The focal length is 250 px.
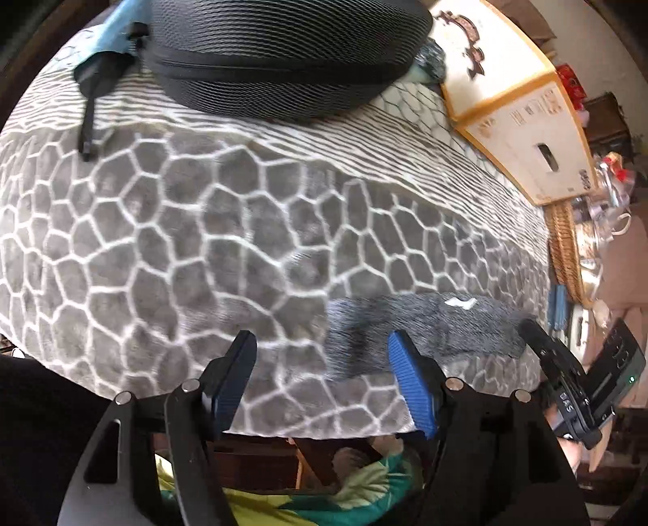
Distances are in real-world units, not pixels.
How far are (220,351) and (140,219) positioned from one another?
10.5cm

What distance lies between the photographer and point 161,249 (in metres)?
0.138

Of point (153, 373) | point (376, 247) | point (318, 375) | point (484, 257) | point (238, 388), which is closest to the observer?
point (238, 388)

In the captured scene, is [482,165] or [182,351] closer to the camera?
[182,351]

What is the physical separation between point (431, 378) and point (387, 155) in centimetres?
20.1

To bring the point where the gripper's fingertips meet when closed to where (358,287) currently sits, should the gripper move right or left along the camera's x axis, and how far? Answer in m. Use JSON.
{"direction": "right", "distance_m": 0.027}

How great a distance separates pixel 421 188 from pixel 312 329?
0.172 metres

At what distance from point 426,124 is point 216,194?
251 mm

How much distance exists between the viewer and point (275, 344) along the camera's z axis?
0.162 m

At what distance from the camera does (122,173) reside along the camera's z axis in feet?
0.417

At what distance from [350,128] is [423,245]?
0.422 feet

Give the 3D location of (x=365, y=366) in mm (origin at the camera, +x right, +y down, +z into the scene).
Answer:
(33, 75, 183)

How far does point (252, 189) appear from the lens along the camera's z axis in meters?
0.165

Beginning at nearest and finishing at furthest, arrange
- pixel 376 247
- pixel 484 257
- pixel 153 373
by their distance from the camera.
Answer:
pixel 153 373, pixel 376 247, pixel 484 257

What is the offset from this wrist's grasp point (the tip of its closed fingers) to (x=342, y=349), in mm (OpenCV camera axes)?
(14, 23, 48)

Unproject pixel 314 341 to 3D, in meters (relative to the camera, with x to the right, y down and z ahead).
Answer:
(-0.007, 0.050, 0.172)

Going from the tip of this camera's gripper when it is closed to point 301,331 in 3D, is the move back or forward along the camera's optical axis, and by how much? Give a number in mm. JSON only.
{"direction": "forward", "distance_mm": 39}

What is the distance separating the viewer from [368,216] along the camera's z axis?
0.653ft

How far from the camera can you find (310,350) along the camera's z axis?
0.558ft

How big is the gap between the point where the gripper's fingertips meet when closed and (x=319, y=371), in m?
0.056

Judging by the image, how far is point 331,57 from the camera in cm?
10.3

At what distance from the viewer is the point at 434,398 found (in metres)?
0.073

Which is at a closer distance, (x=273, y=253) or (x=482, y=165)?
(x=273, y=253)

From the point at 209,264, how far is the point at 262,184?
6.7cm

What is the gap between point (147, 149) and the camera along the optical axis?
135 mm

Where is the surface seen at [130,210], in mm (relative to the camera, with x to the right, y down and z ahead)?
(-132, -41, 130)

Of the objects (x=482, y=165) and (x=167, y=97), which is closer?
(x=167, y=97)
